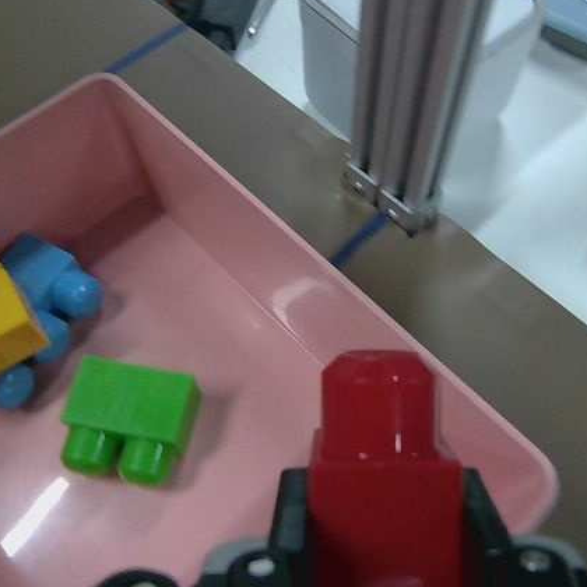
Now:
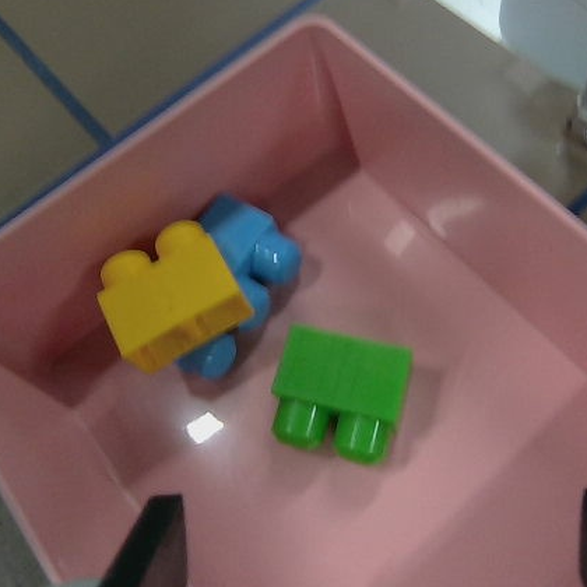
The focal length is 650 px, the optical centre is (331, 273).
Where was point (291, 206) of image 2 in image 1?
[98, 246]
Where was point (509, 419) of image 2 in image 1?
[286, 433]
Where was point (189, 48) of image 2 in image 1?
[6, 100]
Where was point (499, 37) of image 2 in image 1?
[304, 99]
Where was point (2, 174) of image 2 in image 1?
out of view
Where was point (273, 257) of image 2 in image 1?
[72, 293]
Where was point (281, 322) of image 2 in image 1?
[79, 354]
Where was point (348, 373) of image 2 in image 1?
[134, 397]
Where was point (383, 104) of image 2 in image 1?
[168, 155]
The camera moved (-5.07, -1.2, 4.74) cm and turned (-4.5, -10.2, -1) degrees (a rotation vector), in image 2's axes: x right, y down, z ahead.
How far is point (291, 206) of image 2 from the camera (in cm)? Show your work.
In image 1: (98, 246)
Lens distortion: small
Without the rotation = (98, 246) rotated by (4.5, 10.2, 1) degrees = (222, 194)
Parallax in x = 222 - 291 = -69 px
Pixels from centre = 222 - 331 = -109 px
Depth = (focal length * move right - pixels from centre * move ahead) / parallax = (650 * (-5.07) - (-109) * 4.74) / (-69) = (-3295.5 - (-516.66)) / (-69) = -2778.84 / (-69) = 40.3 cm
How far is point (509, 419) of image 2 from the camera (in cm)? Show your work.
In image 1: (286, 433)
Lens distortion: small
Without the rotation = (286, 433) rotated by (4.5, 10.2, 1) degrees = (400, 380)
Parallax in x = 400 - 509 = -109 px
Pixels from centre = 400 - 331 = 69 px
Depth = (focal length * move right - pixels from centre * move ahead) / parallax = (650 * (-5.07) - 69 * 4.74) / (-109) = (-3295.5 - 327.06) / (-109) = -3622.56 / (-109) = 33.2 cm
